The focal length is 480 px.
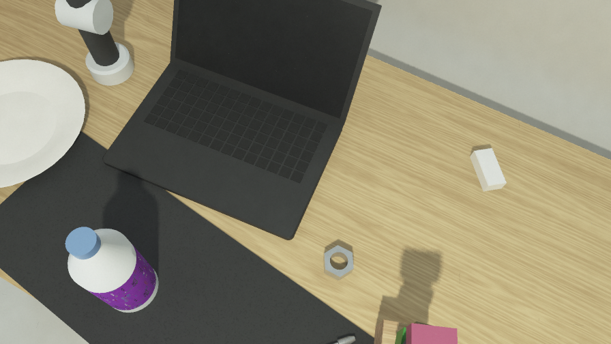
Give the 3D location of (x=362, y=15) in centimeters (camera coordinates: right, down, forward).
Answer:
(7.8, -21.6, 66.1)

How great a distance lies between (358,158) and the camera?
74.6 centimetres

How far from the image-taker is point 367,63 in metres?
0.834

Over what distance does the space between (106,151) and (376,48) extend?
21.05 inches

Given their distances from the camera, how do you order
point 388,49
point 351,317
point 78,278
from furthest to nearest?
point 388,49, point 351,317, point 78,278

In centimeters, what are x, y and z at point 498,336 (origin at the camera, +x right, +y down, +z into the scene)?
(25.5, 21.6, 63.2)

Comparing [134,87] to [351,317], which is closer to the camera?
[351,317]

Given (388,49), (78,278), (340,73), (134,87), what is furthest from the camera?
(388,49)

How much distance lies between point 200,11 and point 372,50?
36.5 cm

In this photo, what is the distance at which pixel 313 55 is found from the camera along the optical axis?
2.338 ft

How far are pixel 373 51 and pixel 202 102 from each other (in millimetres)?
376

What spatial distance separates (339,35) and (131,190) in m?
0.377

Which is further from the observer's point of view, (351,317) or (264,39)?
(264,39)

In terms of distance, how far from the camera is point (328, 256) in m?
0.651

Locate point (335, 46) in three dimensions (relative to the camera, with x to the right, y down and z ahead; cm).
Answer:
(4.3, -18.2, 69.5)

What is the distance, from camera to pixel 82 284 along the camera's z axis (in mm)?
508

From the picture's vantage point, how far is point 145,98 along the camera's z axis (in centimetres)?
76.3

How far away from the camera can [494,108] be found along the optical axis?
3.008ft

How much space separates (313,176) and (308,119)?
101mm

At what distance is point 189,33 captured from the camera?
761 mm

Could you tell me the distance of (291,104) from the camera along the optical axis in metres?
0.766

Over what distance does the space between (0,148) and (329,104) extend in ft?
1.646

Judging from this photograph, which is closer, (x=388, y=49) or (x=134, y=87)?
(x=134, y=87)
